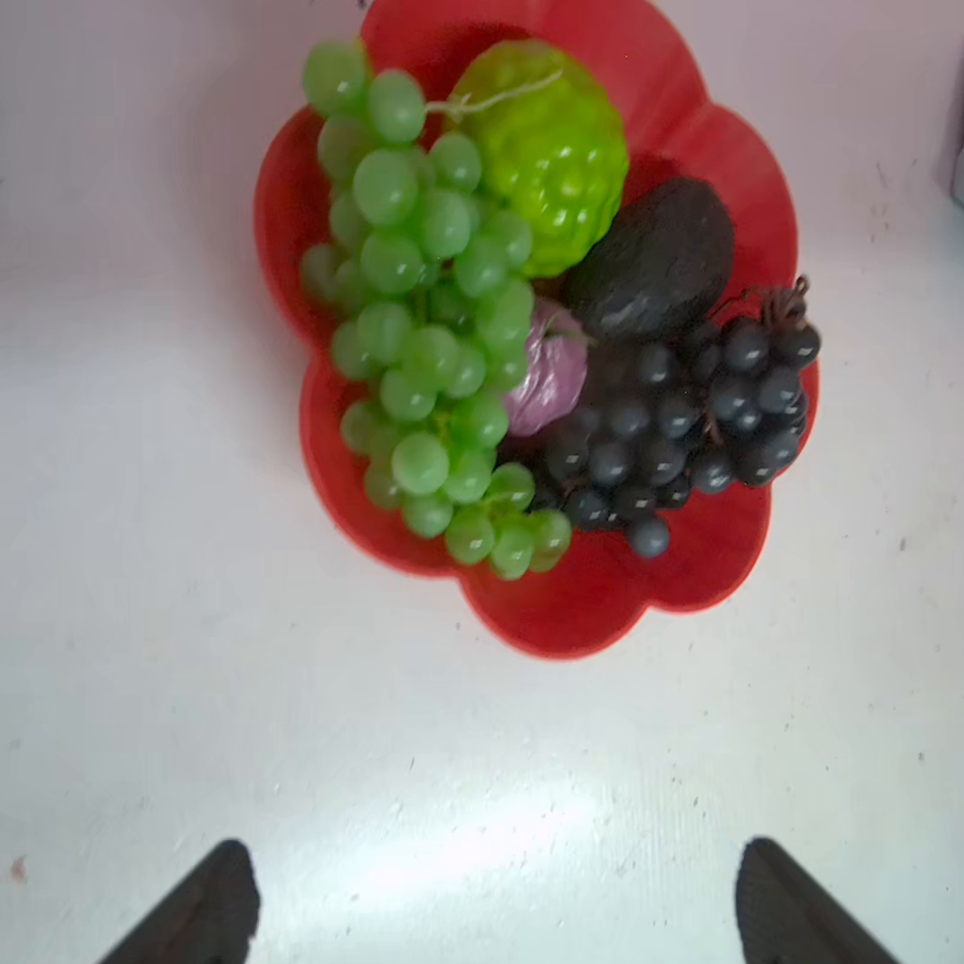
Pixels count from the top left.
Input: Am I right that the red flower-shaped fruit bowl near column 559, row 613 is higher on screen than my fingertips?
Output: yes
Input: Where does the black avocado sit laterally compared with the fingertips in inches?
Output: right: 2.6 in
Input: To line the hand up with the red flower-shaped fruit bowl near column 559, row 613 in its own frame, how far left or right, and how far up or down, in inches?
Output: right: 1.1 in / down: 2.0 in
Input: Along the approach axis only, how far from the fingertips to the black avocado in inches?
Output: 8.3 in
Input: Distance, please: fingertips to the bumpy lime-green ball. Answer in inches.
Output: 8.5 in
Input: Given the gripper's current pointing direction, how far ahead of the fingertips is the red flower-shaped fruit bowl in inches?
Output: 5.8 in
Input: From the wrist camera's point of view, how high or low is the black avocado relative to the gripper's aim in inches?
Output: up: 2.4 in
